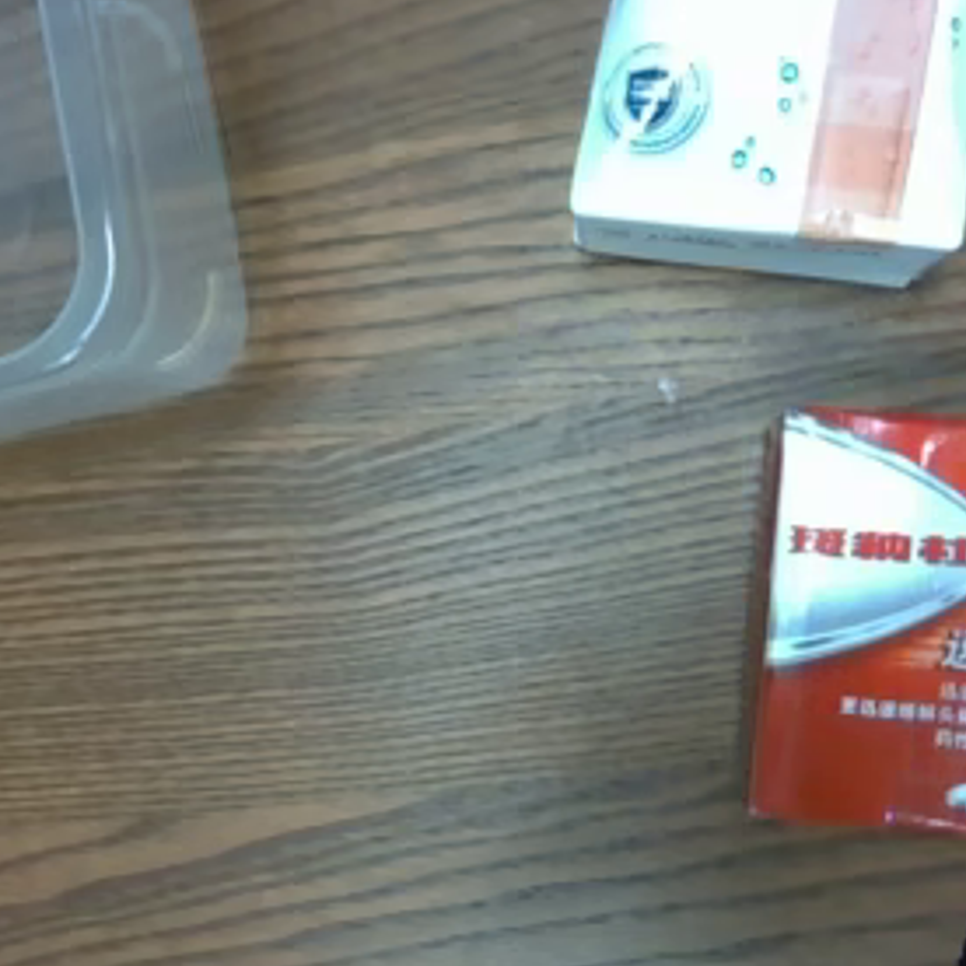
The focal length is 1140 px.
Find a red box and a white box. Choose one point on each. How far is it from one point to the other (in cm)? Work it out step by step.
Red box: pixel (953, 526), depth ≈ 22.8 cm
White box: pixel (775, 159), depth ≈ 22.8 cm
Difference in the image plane ≈ 8.2 cm
Depth difference = 22.8 − 22.8 = 0.0 cm
Distance = √(difference in the image plane² + depth difference²) = √(8.2² + 0.0²) = 8.2 cm
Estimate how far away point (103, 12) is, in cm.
20.7
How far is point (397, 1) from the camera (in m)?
0.282
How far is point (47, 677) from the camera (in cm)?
31.0
